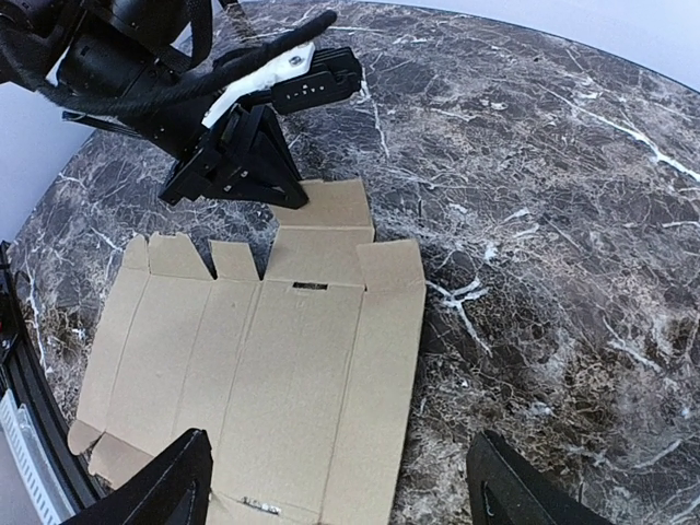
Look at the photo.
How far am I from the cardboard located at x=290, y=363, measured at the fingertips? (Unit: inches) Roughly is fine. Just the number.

7

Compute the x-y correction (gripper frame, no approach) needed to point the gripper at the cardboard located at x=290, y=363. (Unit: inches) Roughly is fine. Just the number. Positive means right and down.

-1, 4

